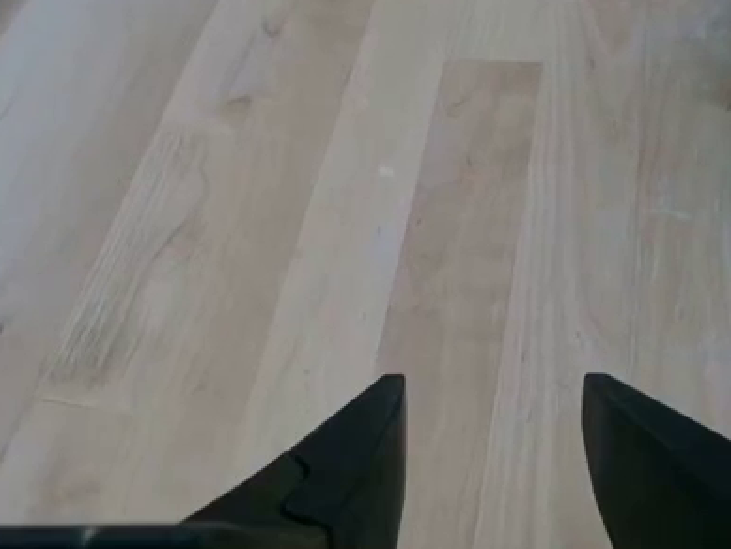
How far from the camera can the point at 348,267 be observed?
26.0cm

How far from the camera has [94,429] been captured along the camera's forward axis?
252mm

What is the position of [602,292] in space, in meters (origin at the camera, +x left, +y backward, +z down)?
(-0.092, -0.228, 0.007)

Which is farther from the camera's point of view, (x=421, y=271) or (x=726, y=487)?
(x=421, y=271)

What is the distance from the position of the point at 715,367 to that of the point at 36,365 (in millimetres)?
272

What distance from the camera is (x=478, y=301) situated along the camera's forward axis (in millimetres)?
238

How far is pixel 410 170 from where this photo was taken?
276 millimetres

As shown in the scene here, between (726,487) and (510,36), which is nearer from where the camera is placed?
(726,487)

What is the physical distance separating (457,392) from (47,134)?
259 mm

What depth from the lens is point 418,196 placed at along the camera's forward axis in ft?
0.879

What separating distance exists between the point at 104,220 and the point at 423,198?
153 millimetres

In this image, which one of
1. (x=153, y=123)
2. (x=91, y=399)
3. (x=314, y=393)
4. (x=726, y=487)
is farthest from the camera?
(x=153, y=123)

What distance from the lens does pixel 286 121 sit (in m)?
0.307

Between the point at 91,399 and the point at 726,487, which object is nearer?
the point at 726,487

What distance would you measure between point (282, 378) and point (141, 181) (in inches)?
5.21

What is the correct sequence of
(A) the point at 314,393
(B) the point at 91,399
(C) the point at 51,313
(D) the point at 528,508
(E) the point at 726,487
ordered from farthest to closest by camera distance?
(C) the point at 51,313
(B) the point at 91,399
(A) the point at 314,393
(D) the point at 528,508
(E) the point at 726,487

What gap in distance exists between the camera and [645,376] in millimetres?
209

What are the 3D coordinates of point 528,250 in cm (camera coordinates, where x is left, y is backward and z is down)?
(-6.7, -24.3, -1.0)

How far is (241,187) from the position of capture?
11.56 inches

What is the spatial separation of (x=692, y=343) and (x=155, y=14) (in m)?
0.337

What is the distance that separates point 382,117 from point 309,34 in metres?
0.076

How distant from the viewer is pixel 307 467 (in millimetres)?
71

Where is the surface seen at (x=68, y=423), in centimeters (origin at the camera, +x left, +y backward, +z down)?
(11.8, -25.6, 6.0)
